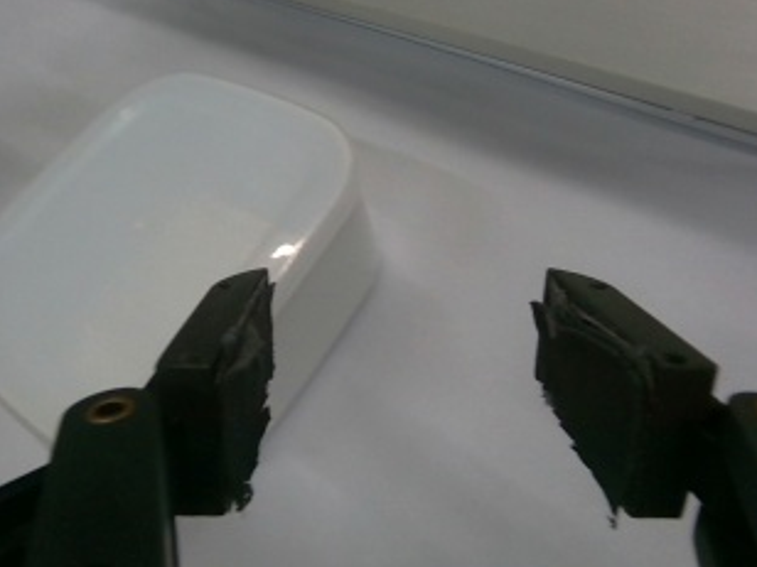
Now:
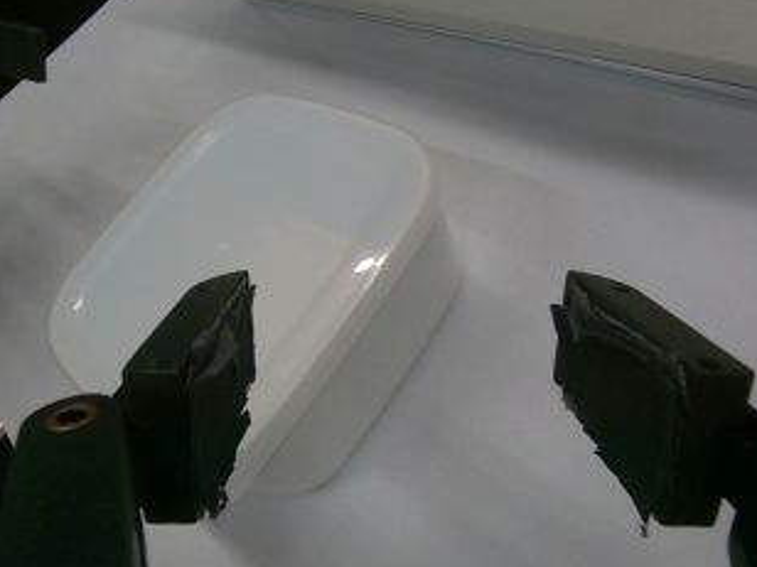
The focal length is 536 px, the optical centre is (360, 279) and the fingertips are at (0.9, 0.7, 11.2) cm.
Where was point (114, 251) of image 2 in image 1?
[17, 224]
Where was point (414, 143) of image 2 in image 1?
[337, 131]
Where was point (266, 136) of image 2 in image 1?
[188, 115]
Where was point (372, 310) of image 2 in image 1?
[288, 295]
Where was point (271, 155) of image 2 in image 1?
[192, 136]
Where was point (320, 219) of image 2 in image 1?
[240, 203]
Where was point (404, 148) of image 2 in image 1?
[327, 135]
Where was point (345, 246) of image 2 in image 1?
[263, 230]
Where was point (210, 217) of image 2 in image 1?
[125, 195]
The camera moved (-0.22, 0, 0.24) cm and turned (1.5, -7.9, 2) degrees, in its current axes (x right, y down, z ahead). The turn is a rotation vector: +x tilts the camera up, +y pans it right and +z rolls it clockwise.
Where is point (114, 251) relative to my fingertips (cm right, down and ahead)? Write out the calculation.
In image 1: (17, 224)
Lens distortion: small
Without the rotation = (17, 224) rotated by (-1.5, 7.9, -2) degrees = (113, 252)
Disparity in x = 113 - 114 = -1 px, too small to triangulate
Depth by eye ≈ 19.3 cm
Right of the camera = (x - centre x) * depth / focal length = (114 - 360) * 19.3 / 536 = -8.9 cm
Down from the camera = (y - centre y) * depth / focal length = (251 - 279) * 19.3 / 536 = -1.0 cm
From the fingertips = (right, down, depth) - fingertips = (-8.9, -1.0, 19.3) - (0.9, 0.7, 11.2) = (-9.8, -1.7, 8.1) cm
If I closed now, would that point be between the fingertips? no
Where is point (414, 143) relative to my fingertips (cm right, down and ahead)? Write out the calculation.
In image 1: (337, 131)
Lens distortion: small
Without the rotation = (337, 131) rotated by (-1.5, 7.9, -2) degrees = (406, 145)
Disparity in x = 406 - 414 = -8 px, too small to triangulate
Depth by eye ≈ 16.4 cm
Right of the camera = (x - centre x) * depth / focal length = (414 - 360) * 16.4 / 536 = 1.7 cm
Down from the camera = (y - centre y) * depth / focal length = (143 - 279) * 16.4 / 536 = -4.2 cm
From the fingertips = (right, down, depth) - fingertips = (1.7, -4.2, 16.4) - (0.9, 0.7, 11.2) = (0.8, -4.9, 5.2) cm
If I closed now, would that point be between the fingertips? no
